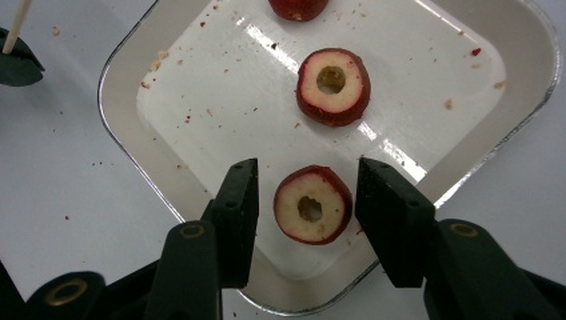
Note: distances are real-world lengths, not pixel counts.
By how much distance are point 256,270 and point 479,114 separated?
4.44 inches

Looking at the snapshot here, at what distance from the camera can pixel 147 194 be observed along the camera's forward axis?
0.15m

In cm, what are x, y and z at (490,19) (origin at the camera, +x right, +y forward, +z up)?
(8.0, 11.1, 5.4)

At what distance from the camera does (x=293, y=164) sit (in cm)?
13.1

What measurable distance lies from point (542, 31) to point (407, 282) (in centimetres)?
9.9

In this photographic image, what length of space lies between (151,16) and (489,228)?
0.576ft

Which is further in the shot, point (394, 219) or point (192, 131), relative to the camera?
point (192, 131)

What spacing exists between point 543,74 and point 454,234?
79 millimetres

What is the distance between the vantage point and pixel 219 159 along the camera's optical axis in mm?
139

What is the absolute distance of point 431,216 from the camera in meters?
0.07

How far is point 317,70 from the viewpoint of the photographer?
111 millimetres

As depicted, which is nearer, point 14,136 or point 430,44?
point 430,44

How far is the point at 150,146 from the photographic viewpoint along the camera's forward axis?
0.481ft

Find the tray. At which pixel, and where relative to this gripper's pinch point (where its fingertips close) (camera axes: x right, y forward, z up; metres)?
[527,100], offset (0.078, -0.011, 0.027)

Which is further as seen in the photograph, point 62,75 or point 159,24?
point 62,75

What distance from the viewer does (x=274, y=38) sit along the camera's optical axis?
139 mm

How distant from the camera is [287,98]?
134mm

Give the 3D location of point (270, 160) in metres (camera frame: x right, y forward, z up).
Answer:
(-0.006, 0.133, 0.000)

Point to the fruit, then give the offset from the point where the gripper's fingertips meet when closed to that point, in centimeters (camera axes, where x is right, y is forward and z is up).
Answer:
(311,204), offset (0.2, -0.1, -1.1)
